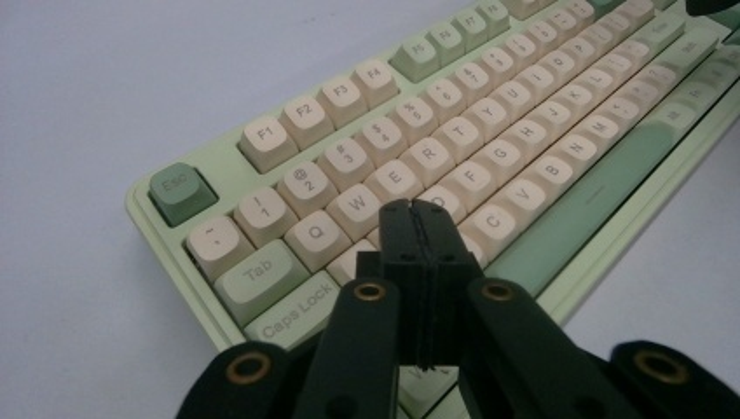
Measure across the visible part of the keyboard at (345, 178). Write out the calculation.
True size ≈ 25.8 cm
Opposite edges: (126, 201), (716, 140)
Apparent size = √((716 − 126)² + (201 − 140)²) = 593 px
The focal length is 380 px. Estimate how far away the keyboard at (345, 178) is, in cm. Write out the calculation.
Distance = focal length × true size ÷ apparent size = 380 × 25.8 ÷ 593 = 16.5 cm
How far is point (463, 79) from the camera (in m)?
0.175
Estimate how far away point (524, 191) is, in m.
0.147
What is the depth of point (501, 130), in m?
0.170
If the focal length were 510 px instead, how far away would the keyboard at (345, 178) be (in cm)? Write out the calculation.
Distance = focal length × true size ÷ apparent size = 510 × 25.8 ÷ 593 = 22.2 cm
